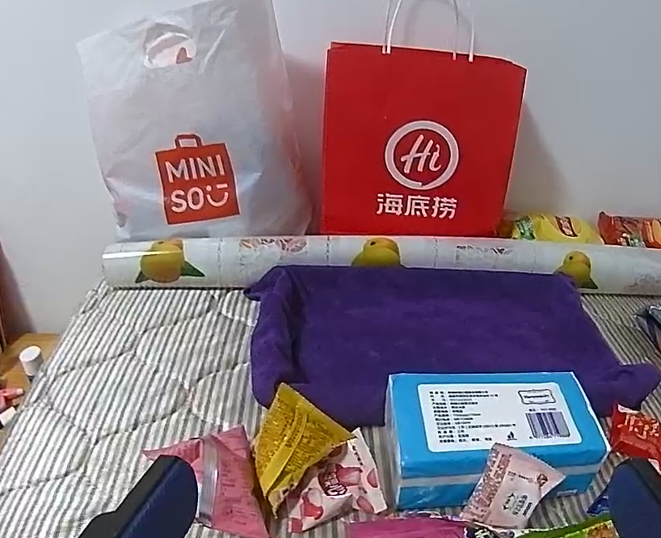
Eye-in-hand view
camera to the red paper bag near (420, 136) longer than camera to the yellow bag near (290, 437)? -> yes
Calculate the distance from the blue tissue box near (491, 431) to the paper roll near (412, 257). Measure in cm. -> 27.6cm
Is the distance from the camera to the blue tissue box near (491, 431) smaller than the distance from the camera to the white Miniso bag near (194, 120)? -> yes
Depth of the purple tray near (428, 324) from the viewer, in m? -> 0.526m
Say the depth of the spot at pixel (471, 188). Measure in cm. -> 57.8cm
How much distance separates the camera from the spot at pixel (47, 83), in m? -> 0.617m
